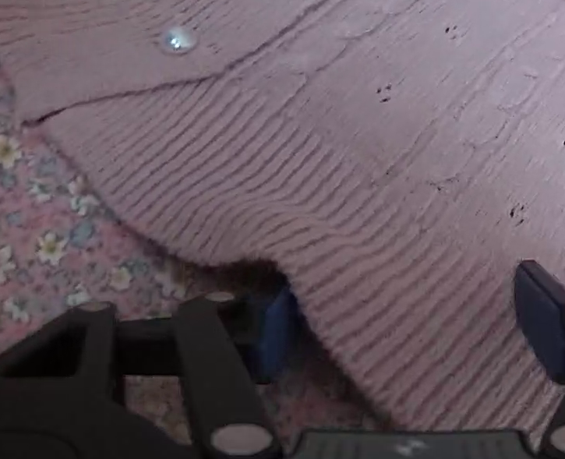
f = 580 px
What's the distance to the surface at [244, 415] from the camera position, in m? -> 0.068 m
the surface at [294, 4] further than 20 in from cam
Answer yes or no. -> no
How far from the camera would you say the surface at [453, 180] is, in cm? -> 18.3 cm
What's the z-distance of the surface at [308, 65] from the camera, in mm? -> 189 mm
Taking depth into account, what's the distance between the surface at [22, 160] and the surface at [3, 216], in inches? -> 0.7 in
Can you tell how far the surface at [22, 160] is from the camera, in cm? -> 15.4 cm
